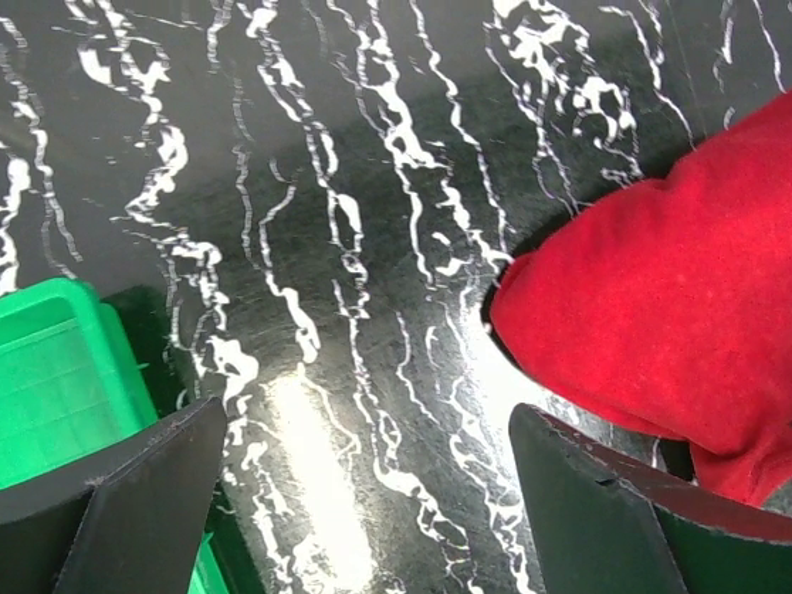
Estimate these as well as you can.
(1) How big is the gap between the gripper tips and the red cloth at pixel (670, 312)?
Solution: about 23.6 centimetres
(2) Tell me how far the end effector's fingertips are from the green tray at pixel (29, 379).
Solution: about 33.2 centimetres
